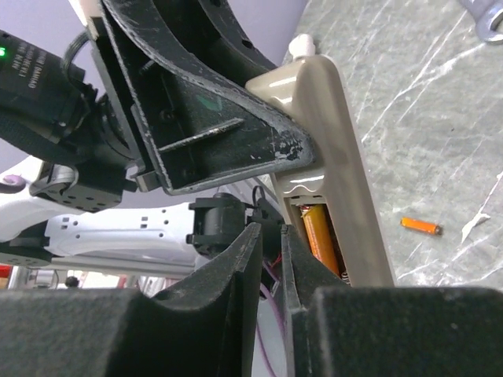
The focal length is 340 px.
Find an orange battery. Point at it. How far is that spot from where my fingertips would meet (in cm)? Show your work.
Where the fingertips would meet: pixel (270, 229), depth ≈ 14.9 cm
Orange battery: pixel (420, 225), depth ≈ 35.3 cm
Forward = object depth - fingertip depth = 35.3 - 14.9 = 20.4 cm
Right of the fingertips ≈ 14.7 cm
Down from the fingertips ≈ 2.2 cm
Distance = √(forward² + right² + down²) = √(20.4² + 14.7² + 2.2²) = 25.2 cm
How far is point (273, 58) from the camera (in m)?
0.726
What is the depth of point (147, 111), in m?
0.163
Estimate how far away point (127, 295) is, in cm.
3.6
